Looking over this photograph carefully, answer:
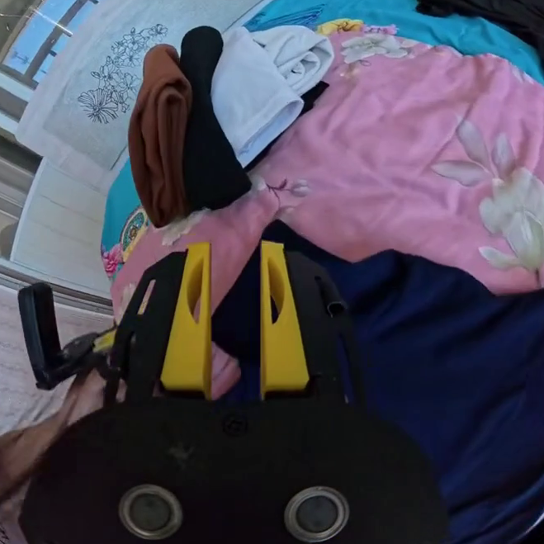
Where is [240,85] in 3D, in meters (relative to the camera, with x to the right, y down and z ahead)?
(-0.029, -0.212, 0.208)

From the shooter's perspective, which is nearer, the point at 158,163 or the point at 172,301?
the point at 172,301

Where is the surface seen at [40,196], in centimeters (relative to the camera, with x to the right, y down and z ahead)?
(-103.1, -31.4, 64.9)

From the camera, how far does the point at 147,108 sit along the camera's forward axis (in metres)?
0.192

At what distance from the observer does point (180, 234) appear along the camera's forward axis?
35.1 cm

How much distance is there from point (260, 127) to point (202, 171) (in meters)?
0.097

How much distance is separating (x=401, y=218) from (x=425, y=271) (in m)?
0.056

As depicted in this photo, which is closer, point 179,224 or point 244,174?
point 244,174

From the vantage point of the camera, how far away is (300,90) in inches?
9.96

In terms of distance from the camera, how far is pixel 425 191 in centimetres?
17.4

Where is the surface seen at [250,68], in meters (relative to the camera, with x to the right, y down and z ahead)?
(-0.016, -0.230, 0.198)

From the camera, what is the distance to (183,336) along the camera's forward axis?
71 millimetres

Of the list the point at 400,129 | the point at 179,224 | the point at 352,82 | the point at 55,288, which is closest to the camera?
the point at 400,129

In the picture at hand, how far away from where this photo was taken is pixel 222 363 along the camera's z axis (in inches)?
9.50

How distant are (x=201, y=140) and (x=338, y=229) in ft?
0.625

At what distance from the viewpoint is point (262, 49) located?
7.44 inches

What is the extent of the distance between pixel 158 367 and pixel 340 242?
0.187m

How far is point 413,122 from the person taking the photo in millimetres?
184

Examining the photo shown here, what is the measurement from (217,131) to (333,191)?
0.489 ft

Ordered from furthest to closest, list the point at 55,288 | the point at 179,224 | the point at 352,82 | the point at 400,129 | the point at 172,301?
the point at 55,288, the point at 179,224, the point at 352,82, the point at 400,129, the point at 172,301

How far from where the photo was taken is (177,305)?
0.260 ft

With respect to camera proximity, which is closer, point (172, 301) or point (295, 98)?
point (172, 301)

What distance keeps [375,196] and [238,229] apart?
16.9 cm
